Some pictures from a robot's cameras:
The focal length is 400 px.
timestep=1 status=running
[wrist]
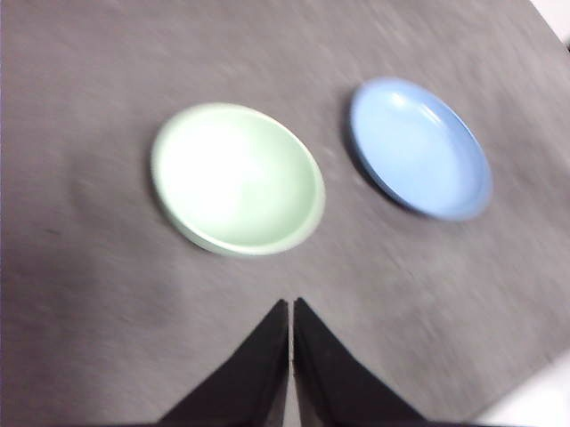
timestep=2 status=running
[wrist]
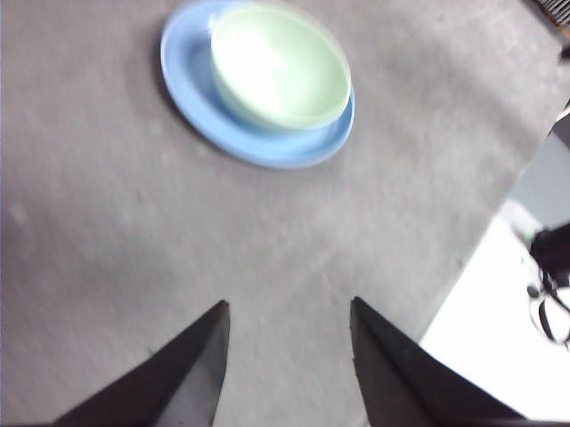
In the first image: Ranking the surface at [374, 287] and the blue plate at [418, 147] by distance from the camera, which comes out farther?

the blue plate at [418, 147]

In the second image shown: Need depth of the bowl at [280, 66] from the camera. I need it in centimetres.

about 44.1 cm

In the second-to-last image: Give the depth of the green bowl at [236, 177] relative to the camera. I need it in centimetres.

about 38.2 cm

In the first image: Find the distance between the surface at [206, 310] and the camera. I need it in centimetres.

about 31.5 cm

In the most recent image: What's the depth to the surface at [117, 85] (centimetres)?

about 35.5 cm

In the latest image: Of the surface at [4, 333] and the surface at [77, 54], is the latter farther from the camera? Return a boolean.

true

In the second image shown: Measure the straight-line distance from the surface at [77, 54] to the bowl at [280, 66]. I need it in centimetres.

about 19.6 cm

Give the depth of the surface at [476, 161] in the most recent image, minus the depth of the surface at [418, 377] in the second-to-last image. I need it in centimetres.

16.0 cm

